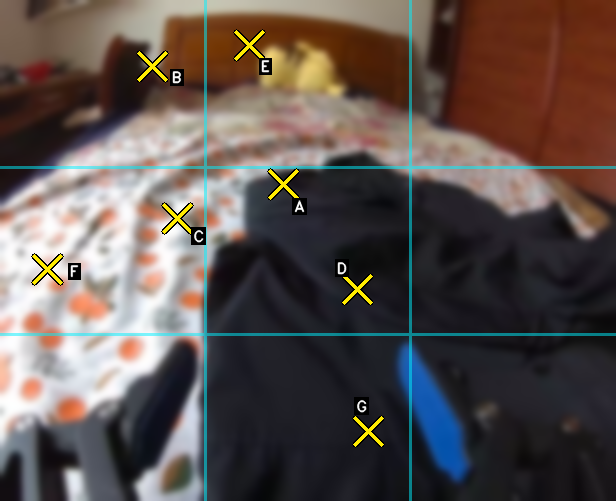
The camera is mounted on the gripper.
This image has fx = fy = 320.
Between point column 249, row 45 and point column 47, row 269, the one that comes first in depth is point column 47, row 269.
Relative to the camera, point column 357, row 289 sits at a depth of 24.9 centimeters.
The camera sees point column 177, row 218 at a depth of 33.6 centimeters.
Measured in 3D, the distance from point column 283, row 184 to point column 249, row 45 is 139.8 centimeters.
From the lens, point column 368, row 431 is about 14.3 centimeters away.
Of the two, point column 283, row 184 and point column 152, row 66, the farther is point column 152, row 66.
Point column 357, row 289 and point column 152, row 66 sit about 176.2 centimeters from each other.
